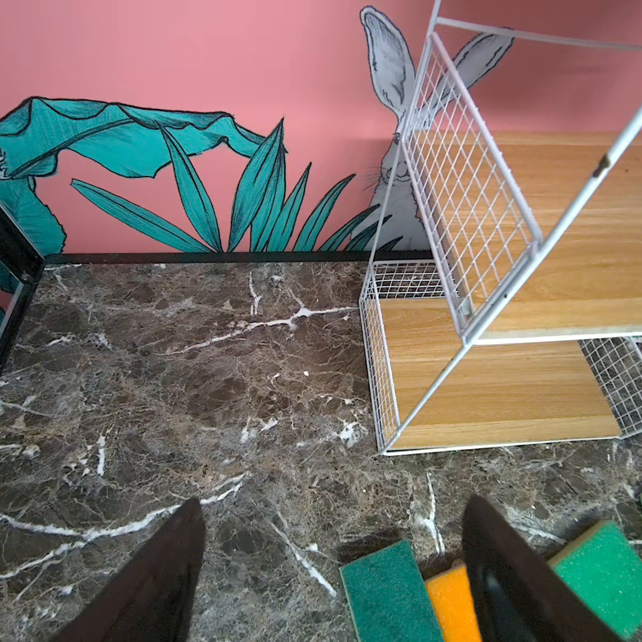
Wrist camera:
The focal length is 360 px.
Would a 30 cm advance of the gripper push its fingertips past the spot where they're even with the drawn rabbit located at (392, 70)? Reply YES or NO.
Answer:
NO.
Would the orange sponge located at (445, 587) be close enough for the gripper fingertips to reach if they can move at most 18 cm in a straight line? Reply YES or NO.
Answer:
NO.
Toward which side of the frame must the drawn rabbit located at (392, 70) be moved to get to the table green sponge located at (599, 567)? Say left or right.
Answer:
Right.
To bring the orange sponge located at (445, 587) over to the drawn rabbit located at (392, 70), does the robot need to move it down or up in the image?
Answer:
Up.
